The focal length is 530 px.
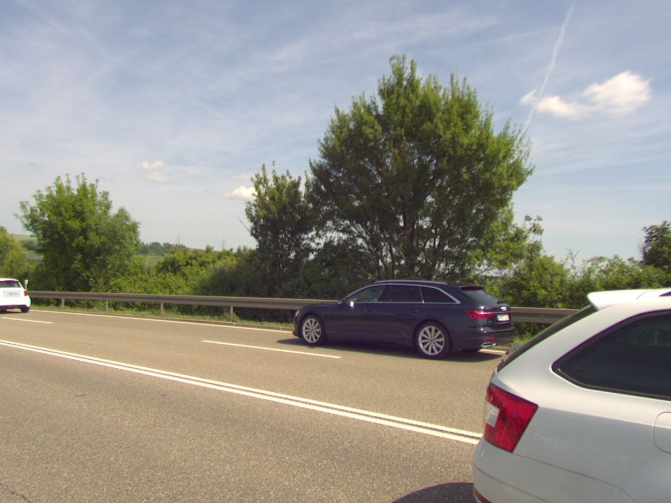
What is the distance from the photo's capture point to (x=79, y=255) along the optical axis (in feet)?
95.4

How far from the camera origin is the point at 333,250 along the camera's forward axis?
60.0 ft

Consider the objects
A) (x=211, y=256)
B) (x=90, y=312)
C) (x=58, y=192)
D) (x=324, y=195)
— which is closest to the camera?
(x=324, y=195)

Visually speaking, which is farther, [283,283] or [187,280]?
[187,280]

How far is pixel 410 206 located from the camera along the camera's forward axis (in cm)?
1645

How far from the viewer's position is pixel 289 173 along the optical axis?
19.6 meters

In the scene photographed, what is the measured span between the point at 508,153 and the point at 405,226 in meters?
3.96

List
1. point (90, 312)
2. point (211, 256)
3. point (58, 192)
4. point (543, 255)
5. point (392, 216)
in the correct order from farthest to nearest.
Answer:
1. point (58, 192)
2. point (211, 256)
3. point (90, 312)
4. point (392, 216)
5. point (543, 255)

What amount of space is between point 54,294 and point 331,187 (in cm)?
1536

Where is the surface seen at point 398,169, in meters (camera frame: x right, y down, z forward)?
(1.96, -2.49, 16.88)

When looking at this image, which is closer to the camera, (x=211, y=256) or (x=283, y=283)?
(x=283, y=283)

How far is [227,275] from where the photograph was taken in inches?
868

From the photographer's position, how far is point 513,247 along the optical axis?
15525mm

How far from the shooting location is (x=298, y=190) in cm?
1963

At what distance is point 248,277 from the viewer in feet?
70.7

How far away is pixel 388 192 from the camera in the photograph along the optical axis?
16943mm

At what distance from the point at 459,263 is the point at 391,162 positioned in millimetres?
3649

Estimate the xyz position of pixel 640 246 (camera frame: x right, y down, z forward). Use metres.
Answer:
(7.98, -0.12, 14.59)

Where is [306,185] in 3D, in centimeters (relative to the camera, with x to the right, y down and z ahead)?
(-112, -242, 2028)

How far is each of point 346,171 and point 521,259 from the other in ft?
20.9

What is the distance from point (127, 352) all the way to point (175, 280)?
1378 centimetres

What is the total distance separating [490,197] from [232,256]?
1178 centimetres

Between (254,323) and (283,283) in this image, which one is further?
(283,283)
